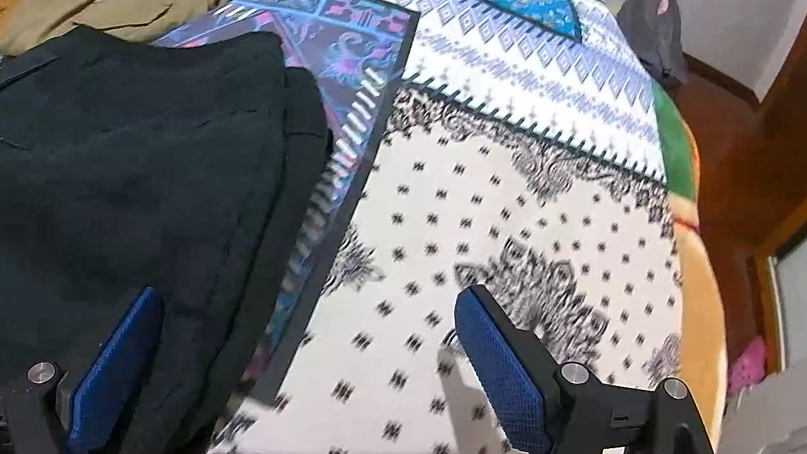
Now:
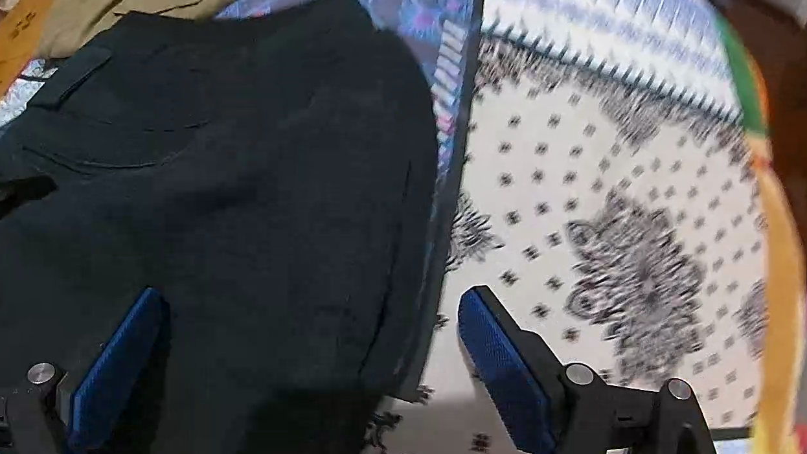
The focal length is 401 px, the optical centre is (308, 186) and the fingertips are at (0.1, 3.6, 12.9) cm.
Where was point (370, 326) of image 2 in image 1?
[221, 332]
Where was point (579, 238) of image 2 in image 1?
[467, 279]
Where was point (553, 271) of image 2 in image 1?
[434, 307]
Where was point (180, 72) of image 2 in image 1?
[115, 82]
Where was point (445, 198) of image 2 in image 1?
[334, 228]
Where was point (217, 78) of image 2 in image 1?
[145, 92]
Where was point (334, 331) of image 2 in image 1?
[192, 332]
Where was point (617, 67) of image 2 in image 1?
[536, 124]
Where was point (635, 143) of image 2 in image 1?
[544, 196]
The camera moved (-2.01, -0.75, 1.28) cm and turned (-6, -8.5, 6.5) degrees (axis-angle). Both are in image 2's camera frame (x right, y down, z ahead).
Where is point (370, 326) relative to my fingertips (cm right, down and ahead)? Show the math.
Match in image 1: (221, 332)
Lens distortion: too large to triangulate
Depth by eye ≈ 11.1 cm
Right of the camera ≈ 1.8 cm
Down from the camera ≈ 4.1 cm
From the fingertips = (right, down, depth) - fingertips = (1.8, 4.1, 11.1) - (0.1, 3.6, 12.9) = (1.7, 0.5, -1.8) cm
Would closing now pinch that exact spot? yes
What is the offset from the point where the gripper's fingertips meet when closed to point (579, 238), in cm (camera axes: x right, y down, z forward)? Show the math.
Match in image 1: (467, 279)
Lens distortion: too large to triangulate
Depth by eye ≈ 14.8 cm
Right of the camera ≈ 12.1 cm
Down from the camera ≈ 2.3 cm
From the fingertips = (right, down, depth) - fingertips = (12.1, 2.3, 14.8) - (0.1, 3.6, 12.9) = (12.0, -1.3, 1.9) cm
Would closing now pinch that exact spot? no
